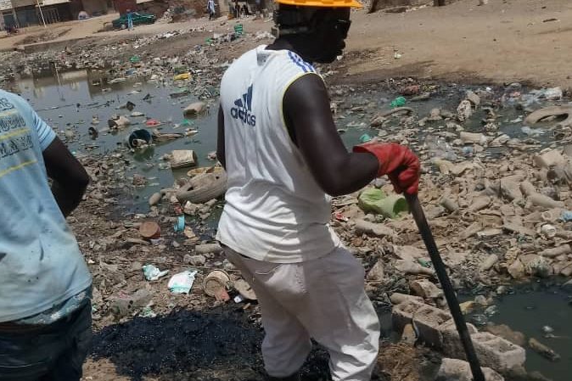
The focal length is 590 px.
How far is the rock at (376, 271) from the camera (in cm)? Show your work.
Edges: (378, 259), (378, 281)
Physical size: about 17.1 cm
Size in pixels = 281 - 259 = 22 px
Depth = focal length * physical size / size in pixels = 590 * 17.1 / 22 = 458.6 cm
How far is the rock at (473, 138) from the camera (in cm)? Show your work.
Edges: (459, 136), (487, 139)
Physical size: about 35.9 cm
Size in pixels = sqrt((487 - 459)^2 + (139 - 136)^2) = 28 px
Depth = focal length * physical size / size in pixels = 590 * 35.9 / 28 = 756.5 cm
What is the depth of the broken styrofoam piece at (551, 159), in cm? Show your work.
Edges: (534, 163), (562, 154)
Physical size: about 29.9 cm
Size in pixels = sqrt((562 - 534)^2 + (163 - 154)^2) = 29 px
Depth = focal length * physical size / size in pixels = 590 * 29.9 / 29 = 608.3 cm
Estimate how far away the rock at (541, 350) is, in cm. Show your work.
Edges: (527, 340), (558, 359)
Physical size: about 22.1 cm
Size in pixels = sqrt((558 - 527)^2 + (359 - 340)^2) = 36 px
Depth = focal length * physical size / size in pixels = 590 * 22.1 / 36 = 362.2 cm
